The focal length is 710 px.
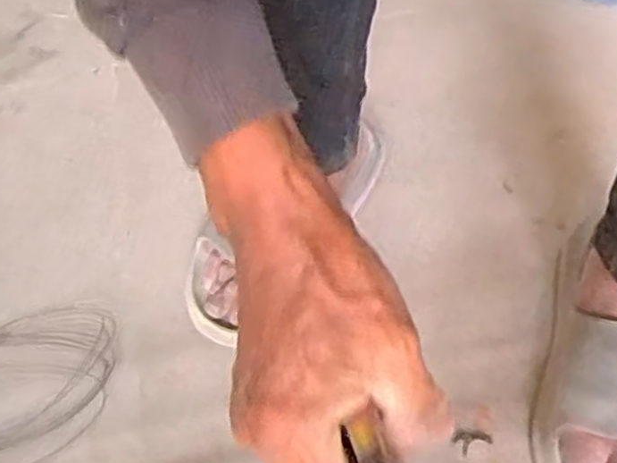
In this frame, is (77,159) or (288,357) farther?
(77,159)

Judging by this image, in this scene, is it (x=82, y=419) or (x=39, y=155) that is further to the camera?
(x=39, y=155)

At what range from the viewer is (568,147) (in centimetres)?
74.3

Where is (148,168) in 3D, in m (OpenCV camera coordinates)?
(-0.170, -0.066, 0.740)

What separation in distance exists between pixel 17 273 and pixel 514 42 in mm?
615

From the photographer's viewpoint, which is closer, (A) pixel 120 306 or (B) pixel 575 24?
(A) pixel 120 306

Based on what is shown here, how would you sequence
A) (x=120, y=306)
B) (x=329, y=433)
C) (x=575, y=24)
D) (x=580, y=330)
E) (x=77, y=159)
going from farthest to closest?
(x=575, y=24) → (x=77, y=159) → (x=120, y=306) → (x=580, y=330) → (x=329, y=433)

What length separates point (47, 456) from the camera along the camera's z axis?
1.766ft

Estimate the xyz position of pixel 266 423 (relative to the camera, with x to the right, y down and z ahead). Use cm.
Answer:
(-1.5, 6.6, 24.2)

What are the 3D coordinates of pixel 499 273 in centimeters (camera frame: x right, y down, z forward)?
(16.8, 3.9, 64.7)

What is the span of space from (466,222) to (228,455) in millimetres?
313

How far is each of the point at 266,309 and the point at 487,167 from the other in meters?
0.511

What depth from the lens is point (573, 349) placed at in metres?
0.544

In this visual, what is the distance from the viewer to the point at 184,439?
0.546 m

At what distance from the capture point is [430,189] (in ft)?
2.319

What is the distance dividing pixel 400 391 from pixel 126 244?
1.549ft

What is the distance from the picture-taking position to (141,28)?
0.862 ft

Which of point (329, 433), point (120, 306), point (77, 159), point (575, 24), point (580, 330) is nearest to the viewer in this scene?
point (329, 433)

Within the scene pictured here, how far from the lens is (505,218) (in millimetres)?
682

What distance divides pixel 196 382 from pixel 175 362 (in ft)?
0.089

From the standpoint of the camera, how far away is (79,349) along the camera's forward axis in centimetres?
58.7

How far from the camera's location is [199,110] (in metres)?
0.262

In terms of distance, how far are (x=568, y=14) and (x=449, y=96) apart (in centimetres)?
22.3
